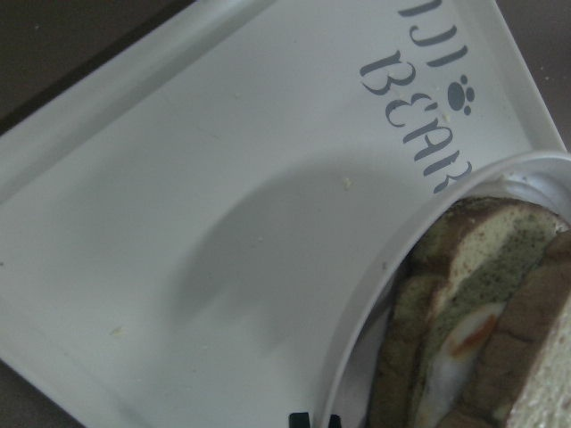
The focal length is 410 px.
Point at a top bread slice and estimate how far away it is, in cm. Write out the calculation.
Pixel: (470, 260)
Edges: (372, 389), (519, 201)
Span in pixels = √((519 − 372)² + (389 − 201)²) = 239 px
Physical span ≈ 9.0 cm
Distance from the camera = focal length × physical span ÷ span in pixels = 410 × 9.0 ÷ 239 = 15.4 cm
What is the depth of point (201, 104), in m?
0.170
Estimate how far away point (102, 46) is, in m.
0.154
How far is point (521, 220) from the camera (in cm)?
15.5
